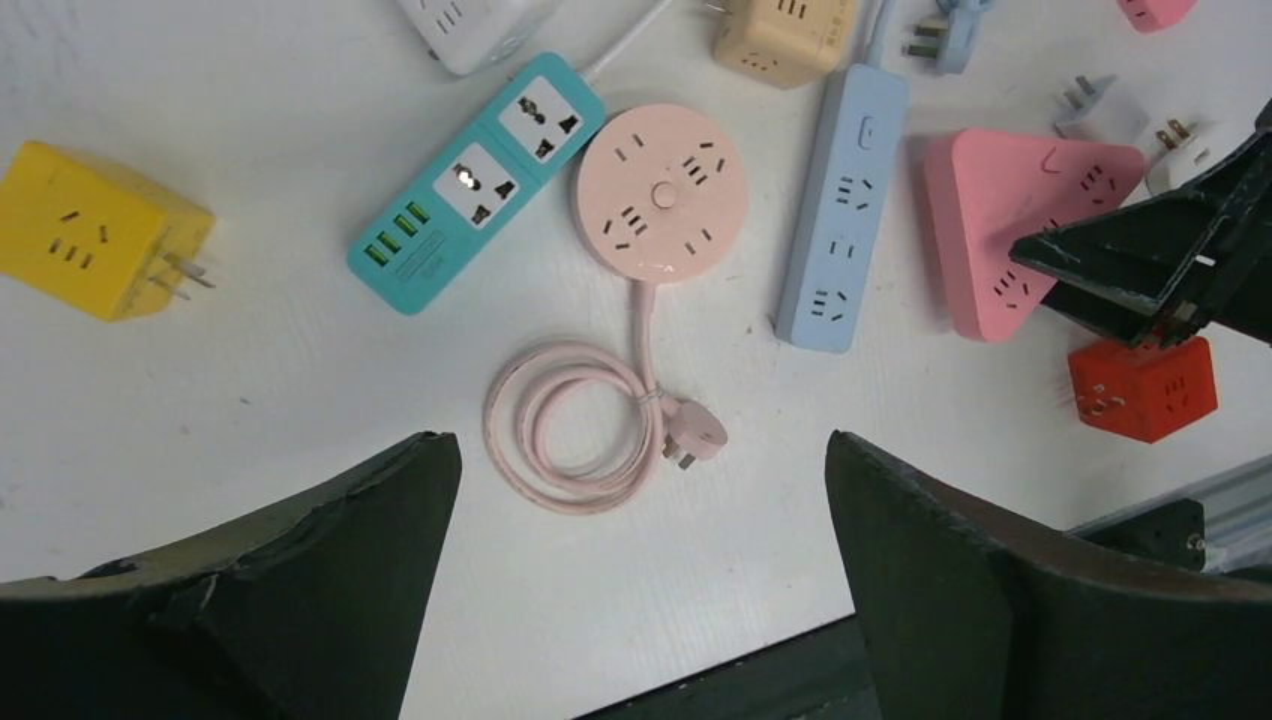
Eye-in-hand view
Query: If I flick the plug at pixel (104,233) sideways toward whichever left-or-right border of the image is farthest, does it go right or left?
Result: right
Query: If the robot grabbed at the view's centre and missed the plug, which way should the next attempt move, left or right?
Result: left
